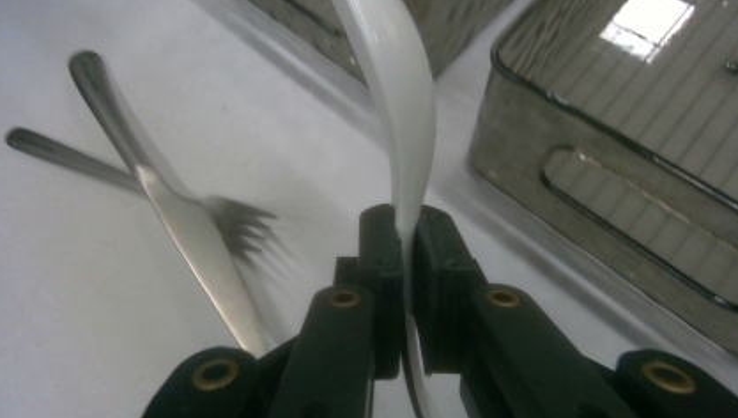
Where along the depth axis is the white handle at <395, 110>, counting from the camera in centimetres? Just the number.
8.1
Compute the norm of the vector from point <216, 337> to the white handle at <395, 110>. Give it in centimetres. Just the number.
15.0
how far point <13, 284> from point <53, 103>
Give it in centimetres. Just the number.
11.1
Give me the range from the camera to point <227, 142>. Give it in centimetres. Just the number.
21.4
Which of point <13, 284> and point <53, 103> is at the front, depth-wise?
point <13, 284>
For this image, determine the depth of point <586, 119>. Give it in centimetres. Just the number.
11.5
